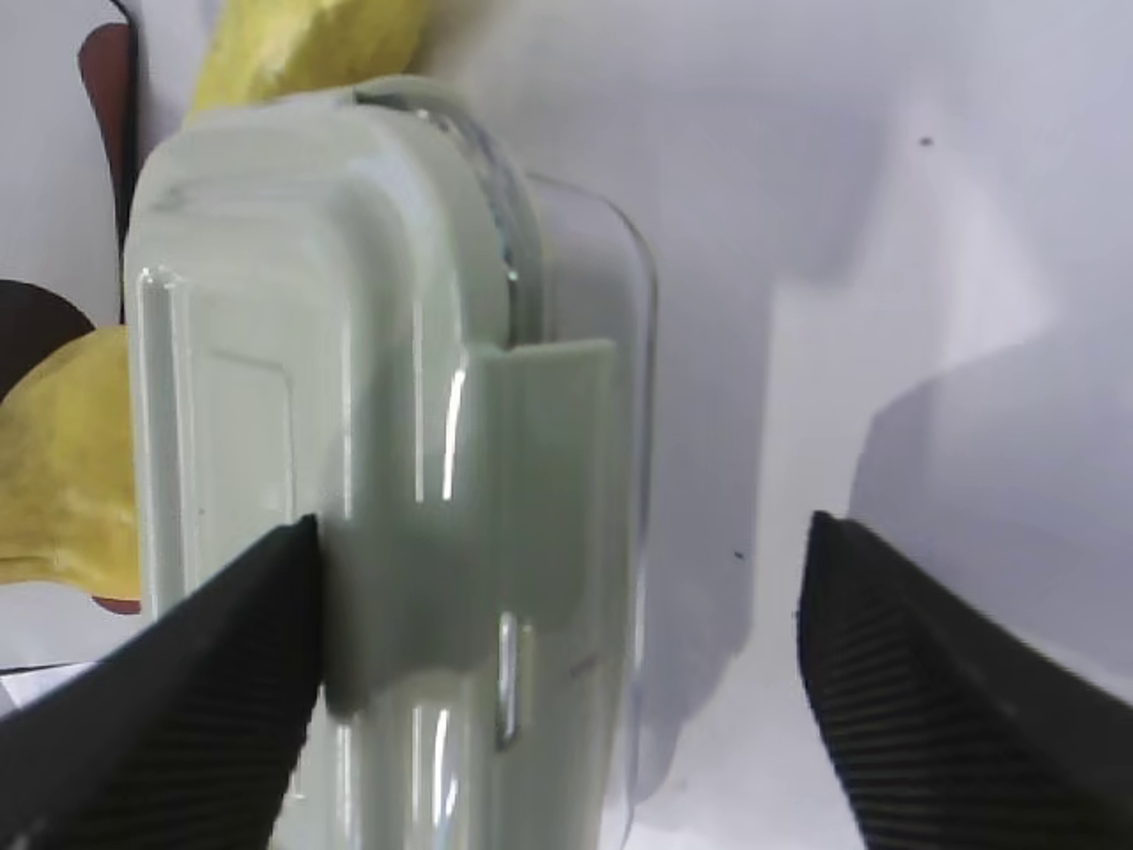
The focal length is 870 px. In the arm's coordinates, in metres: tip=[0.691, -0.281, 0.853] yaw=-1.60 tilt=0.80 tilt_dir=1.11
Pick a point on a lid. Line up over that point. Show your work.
Lid: at (354, 443)
Where the gripper would land: (562, 575)
Gap right in the picture ≈ -0.009 m
Gap up in the picture ≈ 0.022 m
Picture right, in the arm's axes = (cos(yaw), sin(yaw)) = (cos(-1.60), sin(-1.60)) = (-0.029, -1.000)
Picture up, in the arm's axes = (-sin(yaw), cos(yaw)) = (1.000, -0.029)
Move = gap right × picture right + gap up × picture up = -0.009 × (-0.029, -1.000) + 0.022 × (1.000, -0.029) = (0.022, 0.008) m
Target = tip + move = (0.691, -0.281) + (0.022, 0.008) = (0.713, -0.273) m
Distance to move = √(0.022² + 0.008²) = 0.023 m
Lined up to begin with (within 0.02 m)? 0.023 ≥ 0.02, so no
